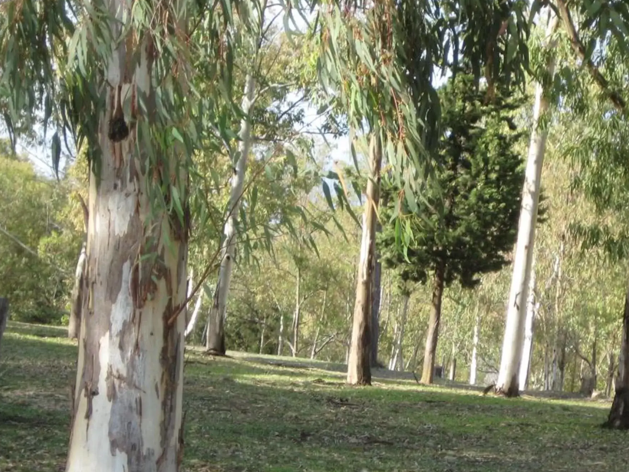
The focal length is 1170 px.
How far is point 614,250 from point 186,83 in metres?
15.5

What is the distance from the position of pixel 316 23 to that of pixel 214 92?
851 mm

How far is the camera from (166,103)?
6036 mm

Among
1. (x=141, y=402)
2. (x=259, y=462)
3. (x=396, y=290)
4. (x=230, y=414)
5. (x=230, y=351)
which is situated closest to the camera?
(x=141, y=402)

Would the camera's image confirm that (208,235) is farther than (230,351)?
No

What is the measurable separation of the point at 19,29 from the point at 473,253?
25.0 meters

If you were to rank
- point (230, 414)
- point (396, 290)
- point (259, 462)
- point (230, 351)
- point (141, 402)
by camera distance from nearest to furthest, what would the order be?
point (141, 402), point (259, 462), point (230, 414), point (230, 351), point (396, 290)

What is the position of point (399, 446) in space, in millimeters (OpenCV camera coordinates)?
(1146, 2854, 15691)

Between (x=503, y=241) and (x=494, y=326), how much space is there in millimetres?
32497

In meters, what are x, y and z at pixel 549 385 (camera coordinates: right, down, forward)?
(11.54, 7.34, 56.54)

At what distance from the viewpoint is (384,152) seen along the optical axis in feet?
23.0

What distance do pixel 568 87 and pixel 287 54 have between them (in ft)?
54.2

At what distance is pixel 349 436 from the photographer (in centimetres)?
1625

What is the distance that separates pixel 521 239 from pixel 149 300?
67.2 ft

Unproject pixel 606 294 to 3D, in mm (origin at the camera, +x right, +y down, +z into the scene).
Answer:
(12652, 2518, 49890)

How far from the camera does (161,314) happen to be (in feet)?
19.9

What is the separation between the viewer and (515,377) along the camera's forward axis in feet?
86.0

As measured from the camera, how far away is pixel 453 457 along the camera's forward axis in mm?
15057

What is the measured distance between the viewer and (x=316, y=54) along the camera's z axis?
24.7 feet

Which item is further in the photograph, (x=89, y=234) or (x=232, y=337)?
(x=232, y=337)

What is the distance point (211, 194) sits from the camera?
7255 millimetres

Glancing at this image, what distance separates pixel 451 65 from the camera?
26.4ft

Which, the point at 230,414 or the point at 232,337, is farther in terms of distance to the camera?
the point at 232,337
